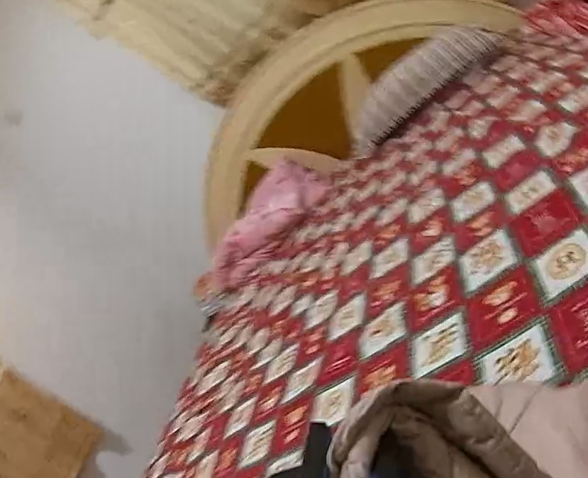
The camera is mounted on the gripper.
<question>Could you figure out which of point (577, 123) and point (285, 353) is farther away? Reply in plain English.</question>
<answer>It's point (285, 353).</answer>
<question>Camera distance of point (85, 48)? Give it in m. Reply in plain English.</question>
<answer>Its depth is about 1.96 m.</answer>
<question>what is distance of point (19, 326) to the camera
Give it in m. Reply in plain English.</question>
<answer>1.92 m, roughly.</answer>
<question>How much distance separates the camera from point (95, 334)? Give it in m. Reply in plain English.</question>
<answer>It's 2.22 m away.</answer>
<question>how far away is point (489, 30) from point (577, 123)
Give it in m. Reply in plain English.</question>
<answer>The distance is about 0.84 m.</answer>
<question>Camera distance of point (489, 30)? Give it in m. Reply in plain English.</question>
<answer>The camera is 1.20 m from point (489, 30).</answer>
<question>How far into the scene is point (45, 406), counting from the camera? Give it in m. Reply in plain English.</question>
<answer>Point (45, 406) sits about 1.71 m away.</answer>
